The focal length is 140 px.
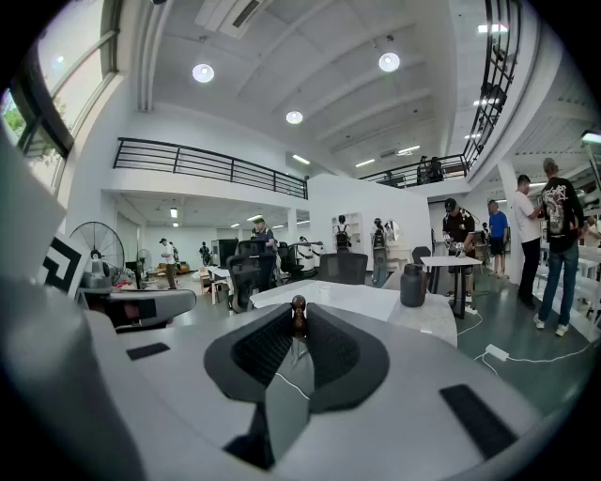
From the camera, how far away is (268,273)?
4.817 feet

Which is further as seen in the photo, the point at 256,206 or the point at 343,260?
the point at 256,206

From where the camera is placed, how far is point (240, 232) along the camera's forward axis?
6.112 metres

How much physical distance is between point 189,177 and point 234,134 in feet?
6.993

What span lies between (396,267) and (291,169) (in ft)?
16.314

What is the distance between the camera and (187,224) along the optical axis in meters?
5.155

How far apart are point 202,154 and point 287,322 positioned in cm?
462.2

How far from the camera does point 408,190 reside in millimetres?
3855

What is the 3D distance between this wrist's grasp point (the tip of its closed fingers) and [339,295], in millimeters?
894

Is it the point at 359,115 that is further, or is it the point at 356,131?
the point at 356,131

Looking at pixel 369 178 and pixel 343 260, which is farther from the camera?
pixel 369 178

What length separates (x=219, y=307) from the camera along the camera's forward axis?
7.256 ft

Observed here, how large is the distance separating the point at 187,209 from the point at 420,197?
22.548 feet

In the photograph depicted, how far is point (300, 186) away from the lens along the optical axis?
5421mm

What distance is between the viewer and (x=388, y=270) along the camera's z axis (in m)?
3.461

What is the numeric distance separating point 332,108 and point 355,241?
15.397 ft

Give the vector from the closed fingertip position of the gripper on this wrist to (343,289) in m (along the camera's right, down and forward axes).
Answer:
(0.311, 0.333, 0.885)

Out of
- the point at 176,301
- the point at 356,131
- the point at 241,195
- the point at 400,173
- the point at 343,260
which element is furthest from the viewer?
the point at 356,131

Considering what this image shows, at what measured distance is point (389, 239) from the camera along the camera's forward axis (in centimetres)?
347.0

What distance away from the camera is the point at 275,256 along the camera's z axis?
1.480 metres

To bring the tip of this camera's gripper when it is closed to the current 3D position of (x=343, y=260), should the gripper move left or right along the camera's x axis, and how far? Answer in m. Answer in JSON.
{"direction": "right", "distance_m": 0.369}

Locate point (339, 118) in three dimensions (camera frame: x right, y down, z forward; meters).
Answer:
(1.405, -4.477, 4.334)

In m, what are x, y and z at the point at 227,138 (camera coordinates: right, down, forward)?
(-2.315, -3.086, 3.592)

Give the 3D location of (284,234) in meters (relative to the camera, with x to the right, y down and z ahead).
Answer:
(-0.754, -0.136, 5.874)

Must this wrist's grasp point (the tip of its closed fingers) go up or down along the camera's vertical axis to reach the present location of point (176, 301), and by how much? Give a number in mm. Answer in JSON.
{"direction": "down", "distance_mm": 22}

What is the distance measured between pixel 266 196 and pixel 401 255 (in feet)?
13.767

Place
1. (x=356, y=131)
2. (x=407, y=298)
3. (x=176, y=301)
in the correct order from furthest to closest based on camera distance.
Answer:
(x=356, y=131) > (x=407, y=298) > (x=176, y=301)
